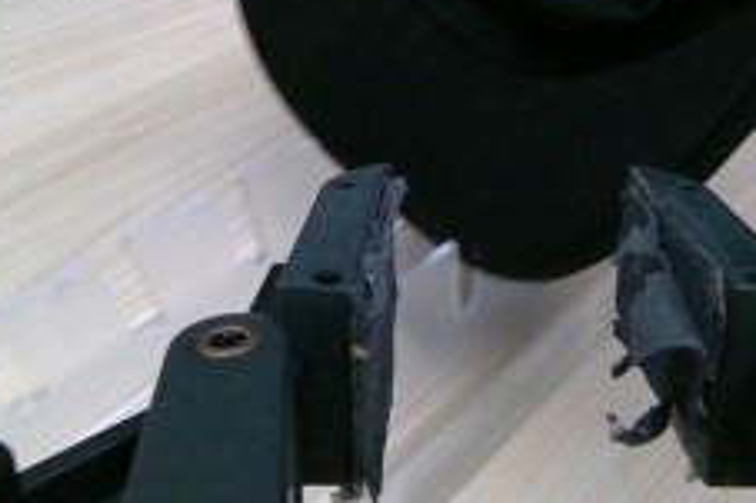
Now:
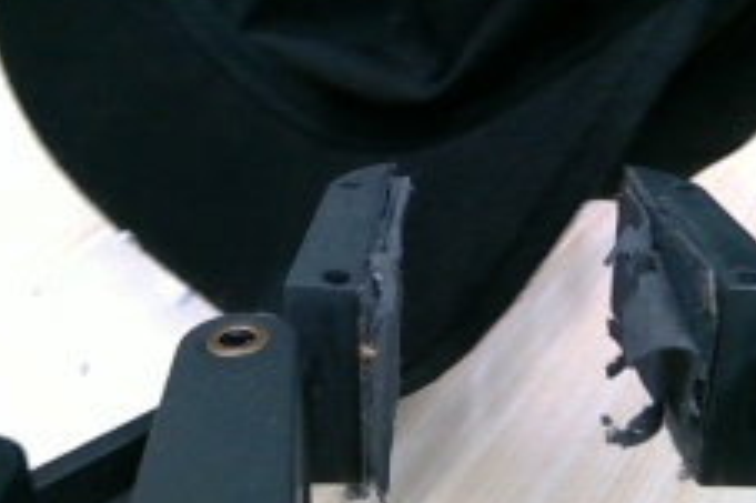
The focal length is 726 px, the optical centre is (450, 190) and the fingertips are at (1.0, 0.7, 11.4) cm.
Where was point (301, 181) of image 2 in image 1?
[488, 104]
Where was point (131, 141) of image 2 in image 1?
[333, 56]
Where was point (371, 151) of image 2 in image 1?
[558, 78]
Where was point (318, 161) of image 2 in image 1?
[503, 87]
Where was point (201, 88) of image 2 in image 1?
[401, 20]
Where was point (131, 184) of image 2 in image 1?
[331, 100]
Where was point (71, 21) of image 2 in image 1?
out of view
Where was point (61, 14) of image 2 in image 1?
out of view
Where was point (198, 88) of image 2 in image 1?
[399, 20]
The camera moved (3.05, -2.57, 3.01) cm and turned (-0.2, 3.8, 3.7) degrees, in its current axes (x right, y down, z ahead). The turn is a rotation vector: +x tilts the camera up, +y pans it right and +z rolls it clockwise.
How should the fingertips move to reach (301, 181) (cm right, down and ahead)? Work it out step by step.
Match in image 1: (488, 104)
Lens distortion: small
With the camera's turn undone = (488, 104) rotated by (0.2, -3.8, -3.7) degrees = (434, 101)
Shift in x = 434 - 301 = 133 px
Pixels from centre = 434 - 450 = -16 px
Depth = (focal length * move right - pixels from centre * move ahead) / shift = (726 * 3.05 - (-16) * 3.01) / 133 = (2214.3 - (-48.16)) / 133 = 2262.46 / 133 = 17.0 cm
Right of the camera = (x - centre x) * depth / focal length = (301 - 450) * 17.0 / 726 = -3.5 cm
Down from the camera = (y - centre y) * depth / focal length = (181 - 190) * 17.0 / 726 = -0.2 cm
From the fingertips = (right, down, depth) - fingertips = (-3.5, -0.2, 17.0) - (1.0, 0.7, 11.4) = (-4.5, -0.9, 5.6) cm
Would closing now pinch that exact spot? no
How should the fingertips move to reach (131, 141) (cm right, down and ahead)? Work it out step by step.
Match in image 1: (333, 56)
Lens distortion: small
With the camera's turn undone = (333, 56) rotated by (0.2, -3.8, -3.7) degrees = (274, 61)
Shift in x = 274 - 131 = 143 px
Pixels from centre = 274 - 450 = -176 px
Depth = (focal length * move right - pixels from centre * move ahead) / shift = (726 * 3.05 - (-176) * 3.01) / 143 = (2214.3 - (-529.76)) / 143 = 2744.06 / 143 = 19.2 cm
Right of the camera = (x - centre x) * depth / focal length = (131 - 450) * 19.2 / 726 = -8.4 cm
Down from the camera = (y - centre y) * depth / focal length = (141 - 190) * 19.2 / 726 = -1.3 cm
From the fingertips = (right, down, depth) - fingertips = (-8.4, -1.3, 19.2) - (1.0, 0.7, 11.4) = (-9.4, -2.0, 7.8) cm
Would closing now pinch that exact spot? no
